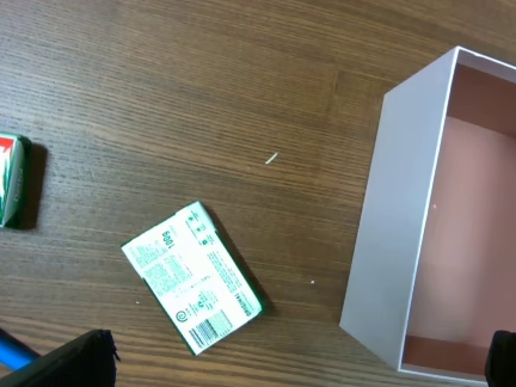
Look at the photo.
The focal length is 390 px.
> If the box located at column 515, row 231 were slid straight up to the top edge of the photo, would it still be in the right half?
yes
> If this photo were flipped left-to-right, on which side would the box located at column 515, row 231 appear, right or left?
left
